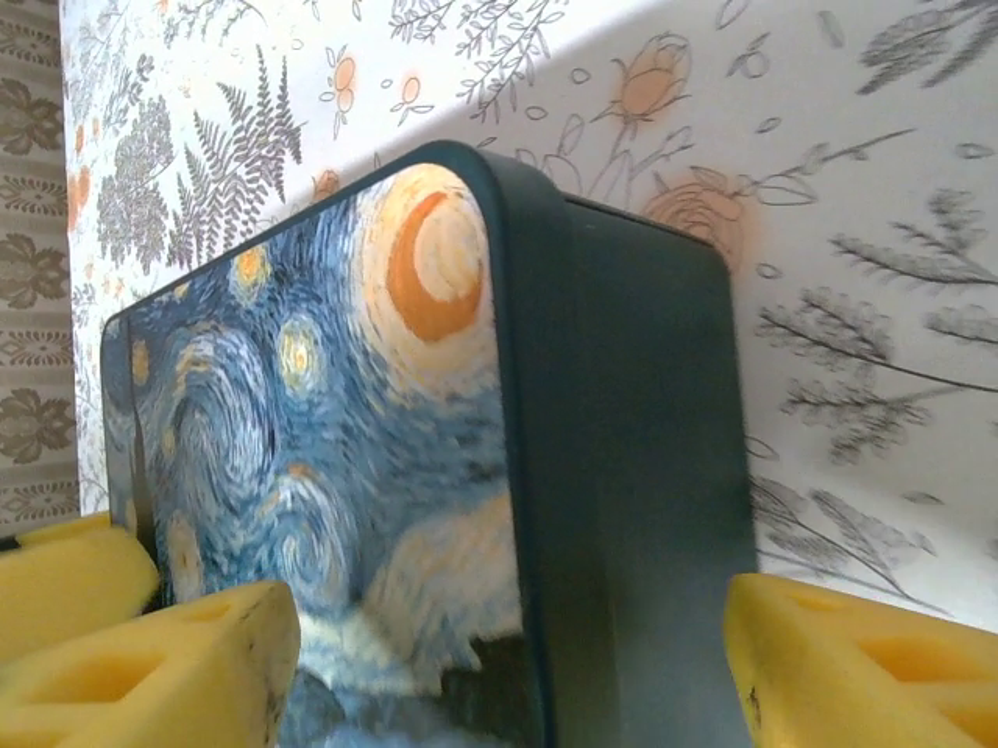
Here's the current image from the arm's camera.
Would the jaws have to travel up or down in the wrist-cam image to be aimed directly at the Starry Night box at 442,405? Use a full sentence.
Judging by the wrist camera, the tool tip reaches alignment with the Starry Night box at 442,405 by moving up.
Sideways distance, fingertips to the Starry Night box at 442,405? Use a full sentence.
The left/right displacement of the Starry Night box at 442,405 relative to the tool tip is 0.009 meters to the left.
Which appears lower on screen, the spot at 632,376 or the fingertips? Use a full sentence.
The fingertips are lower in the 2D image.
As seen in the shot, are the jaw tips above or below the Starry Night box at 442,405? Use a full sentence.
The jaw tips appear below the Starry Night box at 442,405 in the shot.
